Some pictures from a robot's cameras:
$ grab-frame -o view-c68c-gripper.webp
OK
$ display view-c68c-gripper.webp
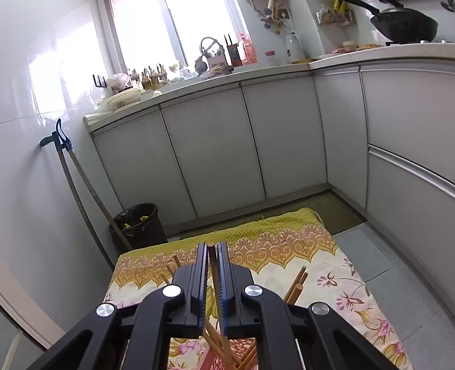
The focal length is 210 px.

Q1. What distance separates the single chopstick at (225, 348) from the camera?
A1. About 8.8 inches

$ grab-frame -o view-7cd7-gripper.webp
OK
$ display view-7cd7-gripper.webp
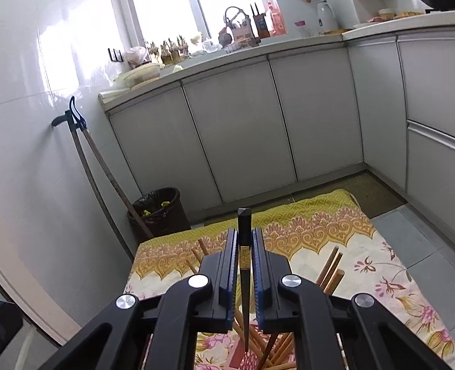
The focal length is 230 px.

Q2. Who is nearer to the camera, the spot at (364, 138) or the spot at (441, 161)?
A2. The spot at (441, 161)

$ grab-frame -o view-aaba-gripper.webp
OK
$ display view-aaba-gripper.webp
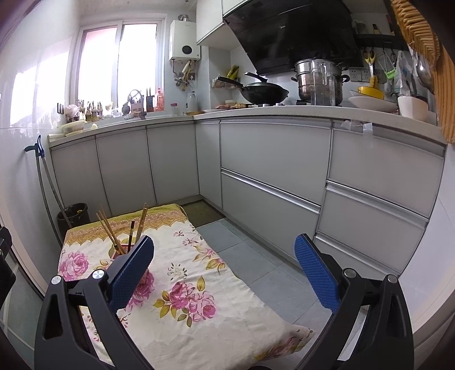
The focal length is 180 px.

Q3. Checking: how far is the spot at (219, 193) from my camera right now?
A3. About 50.3 inches

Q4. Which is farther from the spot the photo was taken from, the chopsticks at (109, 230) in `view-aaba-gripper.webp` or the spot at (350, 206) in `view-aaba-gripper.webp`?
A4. The spot at (350, 206) in `view-aaba-gripper.webp`

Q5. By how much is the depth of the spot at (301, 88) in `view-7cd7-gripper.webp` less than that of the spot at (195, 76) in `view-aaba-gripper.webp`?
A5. 27.9 inches

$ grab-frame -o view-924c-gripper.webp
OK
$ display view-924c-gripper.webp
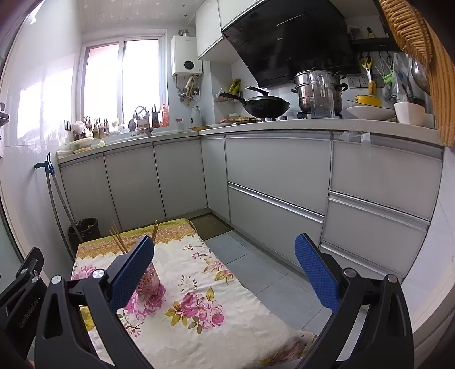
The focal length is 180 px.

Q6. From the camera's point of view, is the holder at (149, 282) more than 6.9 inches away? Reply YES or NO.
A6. YES

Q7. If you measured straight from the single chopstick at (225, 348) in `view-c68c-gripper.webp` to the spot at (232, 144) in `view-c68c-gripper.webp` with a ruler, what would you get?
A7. About 36.8 inches

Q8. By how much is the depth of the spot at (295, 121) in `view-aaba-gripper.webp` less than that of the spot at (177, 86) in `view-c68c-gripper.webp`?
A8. 32.1 inches

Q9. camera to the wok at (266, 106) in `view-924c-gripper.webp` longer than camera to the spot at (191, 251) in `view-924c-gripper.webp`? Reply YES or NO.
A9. YES

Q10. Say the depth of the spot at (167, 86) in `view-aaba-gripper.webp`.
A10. About 62.4 inches

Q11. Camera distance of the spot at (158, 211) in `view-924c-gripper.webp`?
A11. About 54.1 inches

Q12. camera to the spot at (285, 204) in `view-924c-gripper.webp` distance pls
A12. About 31.1 inches

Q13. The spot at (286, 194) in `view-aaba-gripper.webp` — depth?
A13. About 29.4 inches

